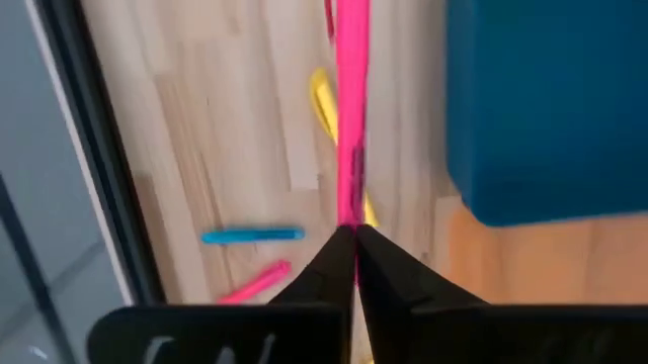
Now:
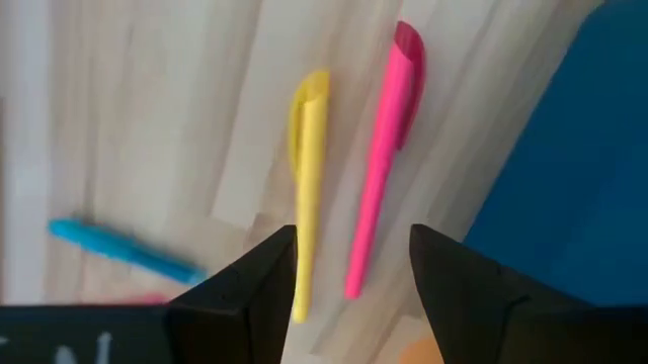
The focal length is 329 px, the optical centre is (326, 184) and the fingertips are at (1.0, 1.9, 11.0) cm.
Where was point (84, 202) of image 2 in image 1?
[214, 219]
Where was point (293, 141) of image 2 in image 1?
[320, 116]
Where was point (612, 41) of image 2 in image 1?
out of view
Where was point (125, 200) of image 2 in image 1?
[237, 205]
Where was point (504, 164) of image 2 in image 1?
[446, 89]
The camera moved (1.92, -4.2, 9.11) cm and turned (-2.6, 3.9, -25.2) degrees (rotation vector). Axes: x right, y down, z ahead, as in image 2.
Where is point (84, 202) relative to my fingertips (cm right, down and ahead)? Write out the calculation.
In image 1: (214, 219)
Lens distortion: small
Corrected for the turn = (214, 219) rotated by (2.6, -3.9, 25.2) degrees = (188, 148)
Disparity in x = 188 - 84 = 104 px
Pixels from centre = 188 - 326 = -138 px
Depth = (focal length * move right - pixels from centre * move ahead) / disparity = (329 * 1.92 - (-138) * 9.11) / 104 = (631.68 - (-1257.18)) / 104 = 1888.86 / 104 = 18.2 cm
Right of the camera ≈ -13.6 cm
Down from the camera ≈ 1.0 cm
Offset = (right, down, depth) - fingertips = (-13.6, 1.0, 18.2) - (1.0, 1.9, 11.0) = (-14.6, -0.9, 7.2) cm
Between the fingers? no
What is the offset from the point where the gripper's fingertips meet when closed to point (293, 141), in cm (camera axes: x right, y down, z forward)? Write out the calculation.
In image 1: (320, 116)
Lens distortion: small
Corrected for the turn = (320, 116) rotated by (2.6, -3.9, 25.2) degrees = (331, 100)
Disparity in y = 100 - 141 = -41 px
Pixels from centre = 100 - 184 = -84 px
Depth = (focal length * move down - pixels from centre * move ahead) / disparity = (329 * (-4.2) - (-84) * 9.11) / (-41) = (-1381.8 - (-765.24)) / (-41) = -616.56 / (-41) = 15.0 cm
Right of the camera = (x - centre x) * depth / focal length = (293 - 326) * 15.0 / 329 = -1.5 cm
Down from the camera = (y - centre y) * depth / focal length = (141 - 184) * 15.0 / 329 = -2.0 cm
Offset = (right, down, depth) - fingertips = (-1.5, -2.0, 15.0) - (1.0, 1.9, 11.0) = (-2.5, -3.9, 4.0) cm
Between the fingers? no
